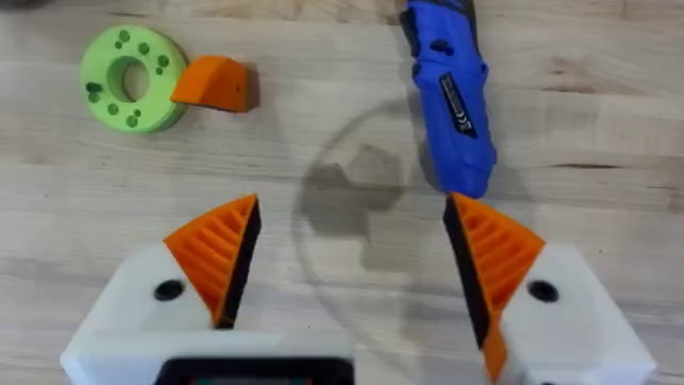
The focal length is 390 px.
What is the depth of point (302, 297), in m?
0.355
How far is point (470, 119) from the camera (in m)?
0.281
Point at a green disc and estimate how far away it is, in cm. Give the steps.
Position in the image: (129, 44)
Endpoints: (134, 26), (134, 132)
Span in pixels = 132 − 26 = 106 px
Physical span ≈ 8.6 cm
Distance from the camera = focal length × physical span / span in pixels = 390 × 8.6 / 106 = 31.6 cm
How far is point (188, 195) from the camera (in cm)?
35.2
